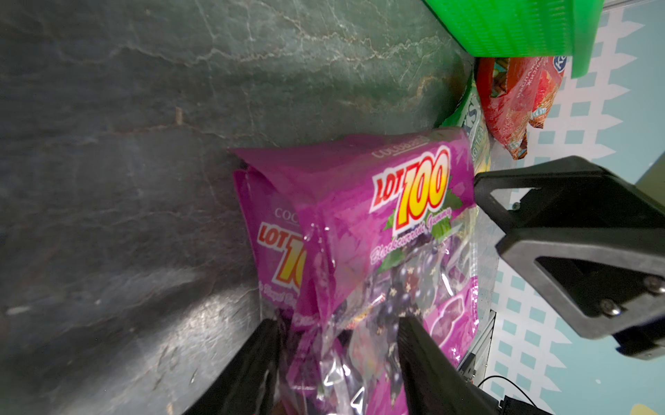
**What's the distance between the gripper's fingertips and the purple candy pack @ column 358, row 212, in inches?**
about 1.9 inches

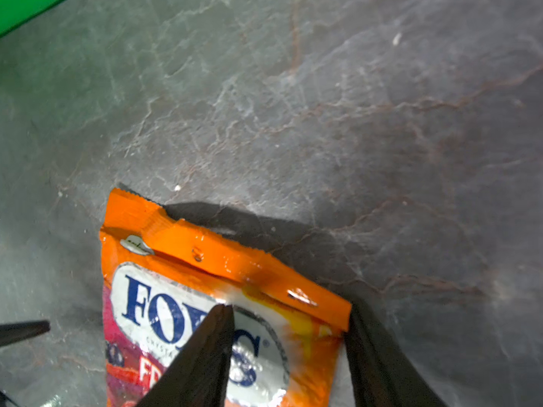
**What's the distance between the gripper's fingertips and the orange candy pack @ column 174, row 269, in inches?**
about 2.0 inches

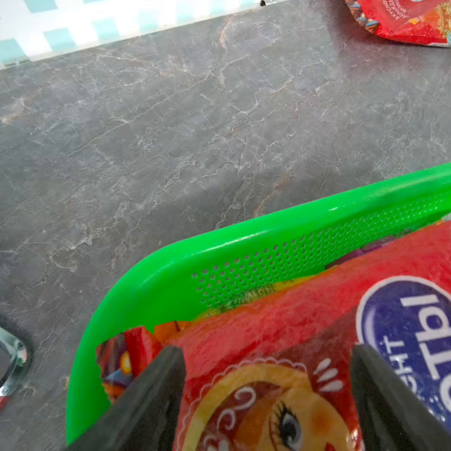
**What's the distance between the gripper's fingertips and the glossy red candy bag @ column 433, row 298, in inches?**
about 3.5 inches

